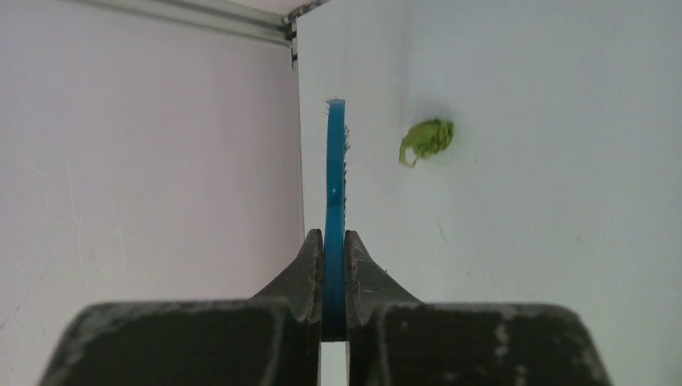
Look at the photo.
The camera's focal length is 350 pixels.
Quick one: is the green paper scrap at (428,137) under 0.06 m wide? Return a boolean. true
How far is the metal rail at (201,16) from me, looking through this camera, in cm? 40.4
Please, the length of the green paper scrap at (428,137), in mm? 53
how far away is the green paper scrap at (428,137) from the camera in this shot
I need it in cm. 28.2
